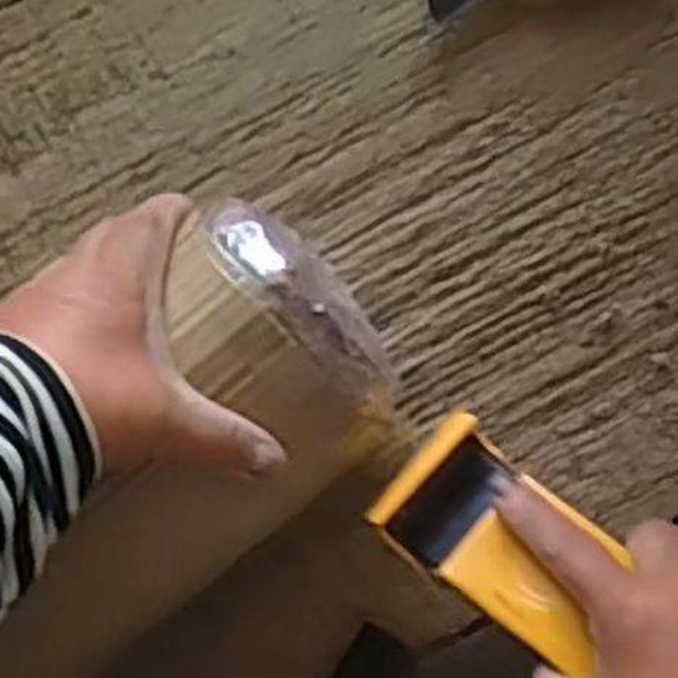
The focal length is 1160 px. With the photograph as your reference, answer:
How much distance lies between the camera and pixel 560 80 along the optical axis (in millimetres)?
556

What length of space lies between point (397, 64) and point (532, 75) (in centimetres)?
6.6

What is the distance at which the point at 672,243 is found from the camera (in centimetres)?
55.9

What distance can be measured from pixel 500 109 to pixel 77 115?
20.7 centimetres

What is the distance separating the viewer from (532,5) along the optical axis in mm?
552

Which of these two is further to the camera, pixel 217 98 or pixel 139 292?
pixel 217 98

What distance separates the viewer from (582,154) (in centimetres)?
55.9

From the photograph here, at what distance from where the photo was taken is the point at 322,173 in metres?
0.573

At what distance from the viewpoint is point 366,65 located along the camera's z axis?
1.858ft

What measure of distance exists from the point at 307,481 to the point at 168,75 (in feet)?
0.705

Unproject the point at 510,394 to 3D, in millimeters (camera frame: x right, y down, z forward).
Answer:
(86, 28, 573)

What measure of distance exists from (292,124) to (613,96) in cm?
15.8

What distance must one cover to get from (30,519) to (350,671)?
8.03 inches

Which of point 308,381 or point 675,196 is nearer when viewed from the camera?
point 308,381

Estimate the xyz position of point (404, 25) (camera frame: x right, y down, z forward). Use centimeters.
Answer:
(3.2, -15.2, 56.1)

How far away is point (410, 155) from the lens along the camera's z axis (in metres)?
0.569

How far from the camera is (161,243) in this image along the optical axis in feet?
1.600

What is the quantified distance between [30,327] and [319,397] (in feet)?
0.375

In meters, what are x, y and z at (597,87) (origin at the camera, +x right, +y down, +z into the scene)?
(0.126, -0.122, 0.555)

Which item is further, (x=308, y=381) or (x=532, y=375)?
(x=532, y=375)

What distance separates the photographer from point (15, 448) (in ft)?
1.337
